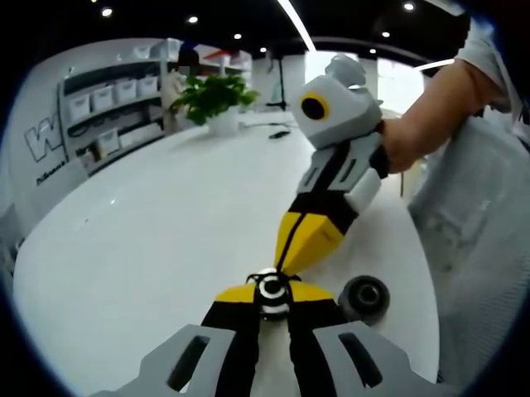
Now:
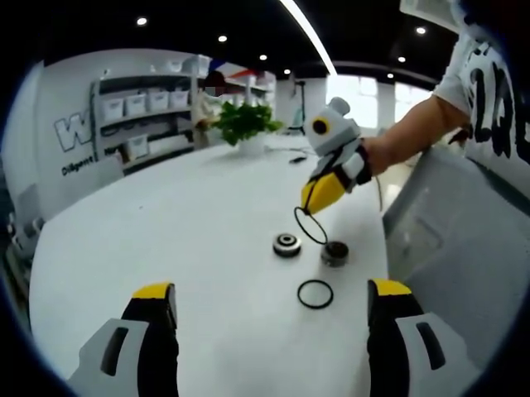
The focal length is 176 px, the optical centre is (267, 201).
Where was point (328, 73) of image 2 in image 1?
[306, 49]
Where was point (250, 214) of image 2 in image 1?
[212, 223]
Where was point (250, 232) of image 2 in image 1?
[210, 261]
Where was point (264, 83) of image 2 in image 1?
[239, 63]
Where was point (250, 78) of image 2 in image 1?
[224, 58]
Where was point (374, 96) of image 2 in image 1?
hidden
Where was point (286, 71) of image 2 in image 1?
[262, 49]
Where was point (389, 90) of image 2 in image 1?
[372, 66]
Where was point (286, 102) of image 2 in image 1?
[264, 79]
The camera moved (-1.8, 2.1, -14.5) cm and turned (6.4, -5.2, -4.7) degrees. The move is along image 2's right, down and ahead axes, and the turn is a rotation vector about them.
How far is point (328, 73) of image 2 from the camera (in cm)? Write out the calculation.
Same point in image 1: (306, 49)
Lens distortion: too large to triangulate
Estimated depth ≈ 385.9 cm
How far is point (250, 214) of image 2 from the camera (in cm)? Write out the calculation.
Same point in image 1: (212, 223)
Lens distortion: small
Without the rotation = (212, 223) rotated by (-6.4, 5.2, 4.7) degrees = (226, 239)
Parallax in y = 239 - 214 = 25 px
Pixels from centre = 239 - 201 = 38 px
Depth = (focal length × move down - pixels from centre × move ahead) / parallax = (176 × 2.1 - 38 × (-14.5)) / 25 = (369.6 - (-551)) / 25 = 920.6 / 25 = 36.8 cm
